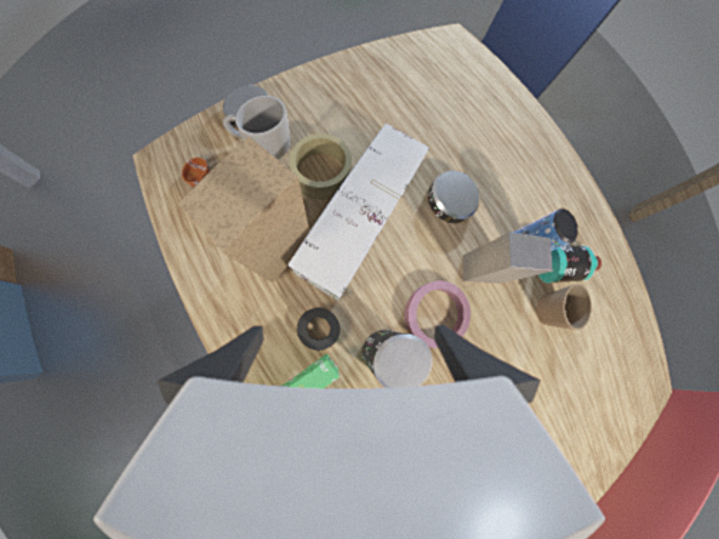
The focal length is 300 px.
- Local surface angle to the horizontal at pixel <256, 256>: 90 deg
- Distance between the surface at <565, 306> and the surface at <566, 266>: 86 mm
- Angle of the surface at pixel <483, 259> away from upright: 0 deg
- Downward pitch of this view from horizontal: 79 deg
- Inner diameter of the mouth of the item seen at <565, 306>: 69 mm
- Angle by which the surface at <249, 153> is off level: 0 deg
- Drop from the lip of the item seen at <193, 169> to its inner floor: 17 mm
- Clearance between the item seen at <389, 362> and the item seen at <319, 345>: 38 mm
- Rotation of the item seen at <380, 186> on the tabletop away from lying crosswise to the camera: 59 deg
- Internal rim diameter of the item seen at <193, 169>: 45 mm
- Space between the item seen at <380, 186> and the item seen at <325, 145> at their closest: 10 mm
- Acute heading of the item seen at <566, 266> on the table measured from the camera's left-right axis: 0 deg
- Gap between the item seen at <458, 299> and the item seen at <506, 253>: 22 mm
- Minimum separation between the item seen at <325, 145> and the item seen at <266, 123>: 23 mm
